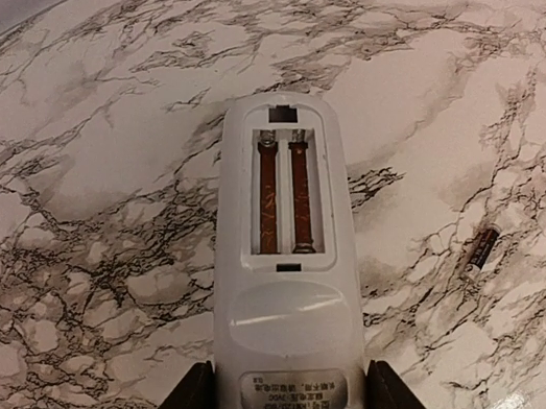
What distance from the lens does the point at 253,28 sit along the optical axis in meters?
0.265

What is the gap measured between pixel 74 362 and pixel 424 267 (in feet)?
0.731

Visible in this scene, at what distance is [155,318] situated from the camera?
19.1 cm

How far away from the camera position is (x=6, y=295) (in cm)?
19.6

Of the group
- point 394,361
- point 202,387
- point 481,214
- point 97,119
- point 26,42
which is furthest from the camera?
point 26,42

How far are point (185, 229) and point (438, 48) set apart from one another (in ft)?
0.808

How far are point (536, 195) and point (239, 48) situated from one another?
0.828 ft

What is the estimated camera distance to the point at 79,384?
0.177 metres

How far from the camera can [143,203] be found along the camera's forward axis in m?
0.215

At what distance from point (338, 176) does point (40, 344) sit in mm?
214

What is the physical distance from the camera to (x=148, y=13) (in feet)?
0.919

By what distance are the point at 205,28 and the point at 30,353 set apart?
0.917ft

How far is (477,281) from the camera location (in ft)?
0.626

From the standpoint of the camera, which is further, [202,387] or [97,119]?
[97,119]

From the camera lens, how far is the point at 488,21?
0.886 ft

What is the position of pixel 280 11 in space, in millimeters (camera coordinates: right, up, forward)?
(5, 165, 271)

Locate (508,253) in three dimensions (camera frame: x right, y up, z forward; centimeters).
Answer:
(15.5, -3.3, 19.5)

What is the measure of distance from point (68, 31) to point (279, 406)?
36.2 cm

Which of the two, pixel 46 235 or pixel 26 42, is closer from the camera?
pixel 46 235

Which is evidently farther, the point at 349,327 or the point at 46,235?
the point at 46,235

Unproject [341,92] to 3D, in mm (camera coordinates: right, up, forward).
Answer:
(49, 80, 239)

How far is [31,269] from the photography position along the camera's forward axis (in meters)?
0.202

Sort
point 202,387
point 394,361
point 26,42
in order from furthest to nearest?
point 26,42
point 394,361
point 202,387
